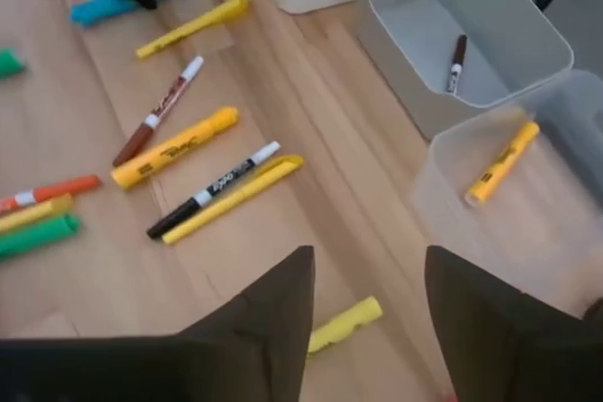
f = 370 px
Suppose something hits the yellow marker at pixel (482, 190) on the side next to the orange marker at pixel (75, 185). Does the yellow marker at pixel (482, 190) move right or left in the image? Right.
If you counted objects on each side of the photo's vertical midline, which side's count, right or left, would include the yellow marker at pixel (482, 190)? Right.
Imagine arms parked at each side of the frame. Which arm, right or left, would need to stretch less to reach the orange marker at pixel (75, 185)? Left.
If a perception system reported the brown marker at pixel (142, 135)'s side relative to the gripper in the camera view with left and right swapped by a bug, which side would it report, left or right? Right.
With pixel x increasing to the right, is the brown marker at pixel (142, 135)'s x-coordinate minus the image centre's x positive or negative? Negative.
